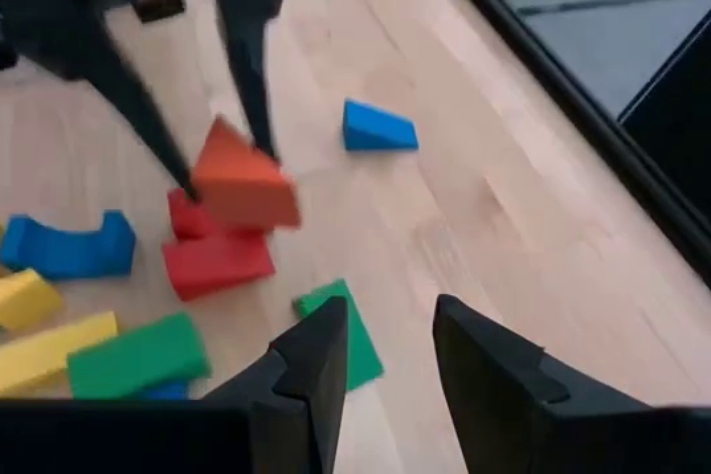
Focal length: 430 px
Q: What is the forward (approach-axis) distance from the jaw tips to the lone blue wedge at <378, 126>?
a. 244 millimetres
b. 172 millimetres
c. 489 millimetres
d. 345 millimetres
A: a
